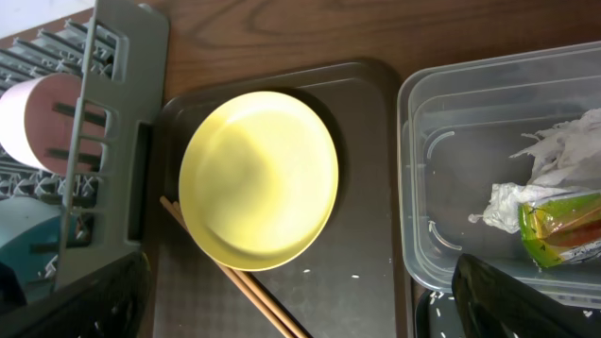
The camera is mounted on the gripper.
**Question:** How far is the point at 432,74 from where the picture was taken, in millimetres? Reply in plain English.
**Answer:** From the viewpoint of this photo, the point at 432,74 is 182mm away.

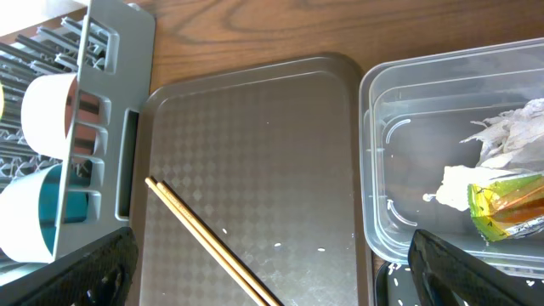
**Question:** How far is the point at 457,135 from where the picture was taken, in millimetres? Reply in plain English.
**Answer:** From the viewpoint of this photo, the point at 457,135 is 250mm away.

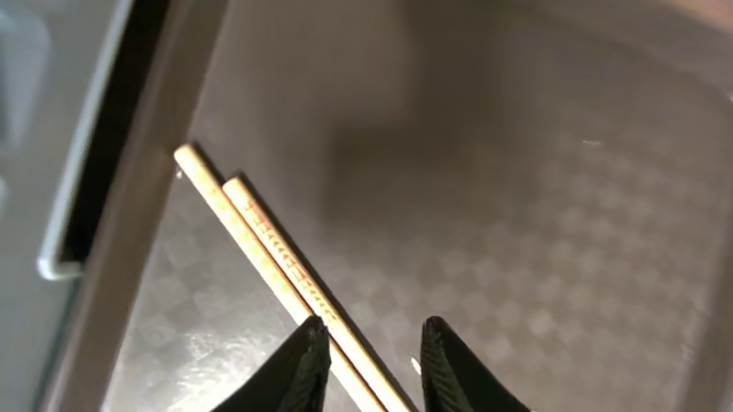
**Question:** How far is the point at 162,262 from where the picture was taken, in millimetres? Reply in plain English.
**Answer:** From the viewpoint of this photo, the point at 162,262 is 150mm away.

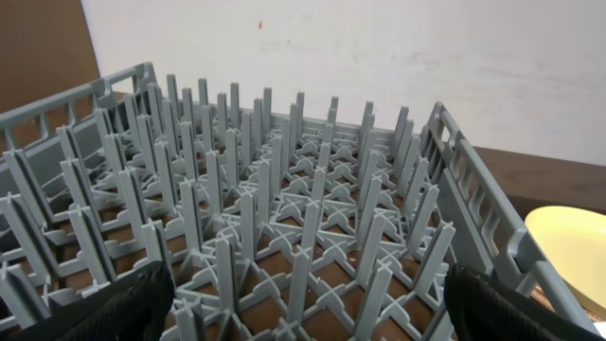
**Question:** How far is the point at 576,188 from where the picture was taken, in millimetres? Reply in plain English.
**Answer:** From the viewpoint of this photo, the point at 576,188 is 492mm away.

